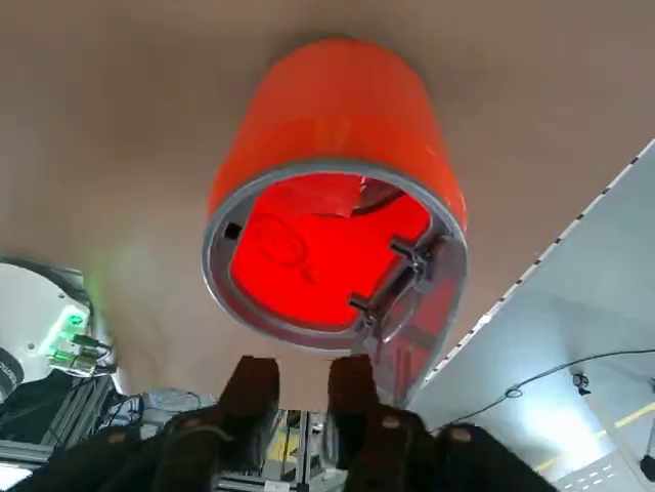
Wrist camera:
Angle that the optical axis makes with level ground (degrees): 49°
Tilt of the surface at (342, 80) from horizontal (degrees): 89°
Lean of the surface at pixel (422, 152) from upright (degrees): 9°
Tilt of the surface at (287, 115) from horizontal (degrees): 89°
